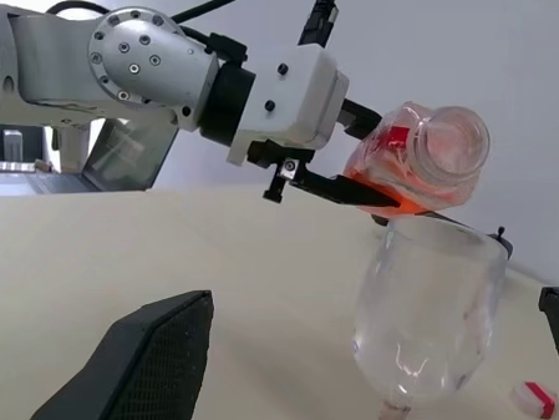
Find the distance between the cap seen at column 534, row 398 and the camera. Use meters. 0.405 m
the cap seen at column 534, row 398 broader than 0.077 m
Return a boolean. false
